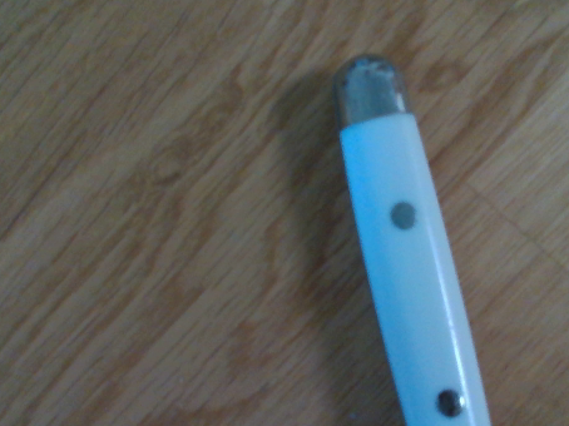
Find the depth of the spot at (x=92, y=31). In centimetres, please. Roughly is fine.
16 centimetres.
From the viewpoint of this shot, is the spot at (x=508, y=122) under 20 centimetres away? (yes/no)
Yes.
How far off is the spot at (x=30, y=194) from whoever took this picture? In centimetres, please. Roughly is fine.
15 centimetres.
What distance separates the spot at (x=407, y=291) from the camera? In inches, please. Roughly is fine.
5 inches.
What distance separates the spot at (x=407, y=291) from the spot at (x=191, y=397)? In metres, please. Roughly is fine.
0.05 metres.
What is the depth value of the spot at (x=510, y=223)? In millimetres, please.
155 millimetres.
